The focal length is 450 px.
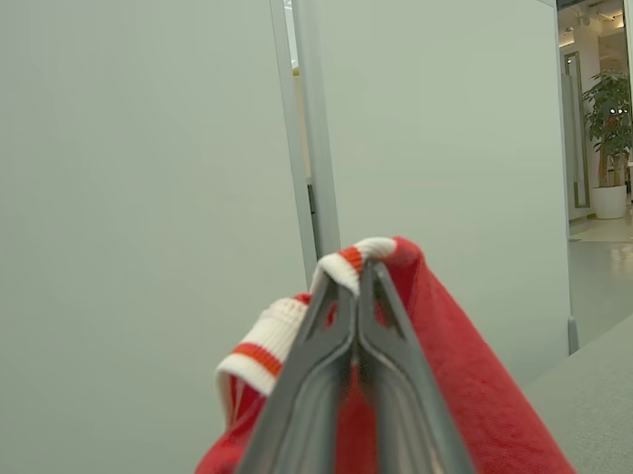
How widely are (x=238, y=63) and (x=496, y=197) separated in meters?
0.70

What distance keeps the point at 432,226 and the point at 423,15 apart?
0.43m

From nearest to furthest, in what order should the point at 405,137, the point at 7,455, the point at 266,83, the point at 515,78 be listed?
the point at 7,455
the point at 266,83
the point at 405,137
the point at 515,78

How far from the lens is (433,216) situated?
930mm

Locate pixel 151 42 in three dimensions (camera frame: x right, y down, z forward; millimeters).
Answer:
(-209, -249, 585)

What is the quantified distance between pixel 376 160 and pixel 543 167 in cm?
63.8

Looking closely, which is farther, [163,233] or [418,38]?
[418,38]

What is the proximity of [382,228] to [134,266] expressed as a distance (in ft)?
1.44

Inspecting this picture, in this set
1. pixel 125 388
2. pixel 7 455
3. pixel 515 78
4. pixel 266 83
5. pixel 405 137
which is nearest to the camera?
pixel 7 455

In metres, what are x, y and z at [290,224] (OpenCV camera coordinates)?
(-0.039, -0.020, 0.723)

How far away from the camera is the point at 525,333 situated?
116.5 centimetres

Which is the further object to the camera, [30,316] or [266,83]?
[266,83]

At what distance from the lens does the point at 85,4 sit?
53.6 centimetres

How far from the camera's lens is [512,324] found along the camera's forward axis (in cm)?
112.4

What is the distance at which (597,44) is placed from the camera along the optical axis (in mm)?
4166

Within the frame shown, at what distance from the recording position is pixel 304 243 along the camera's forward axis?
743mm

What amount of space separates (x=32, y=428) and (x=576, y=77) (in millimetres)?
4898

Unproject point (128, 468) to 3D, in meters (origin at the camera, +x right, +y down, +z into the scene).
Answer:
(-0.241, 0.298, 0.573)

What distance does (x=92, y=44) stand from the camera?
54.3 cm

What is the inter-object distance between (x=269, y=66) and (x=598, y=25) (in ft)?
15.67

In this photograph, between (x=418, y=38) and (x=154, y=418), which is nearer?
(x=154, y=418)

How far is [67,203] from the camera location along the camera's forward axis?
0.53m

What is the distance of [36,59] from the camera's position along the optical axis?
50.9cm
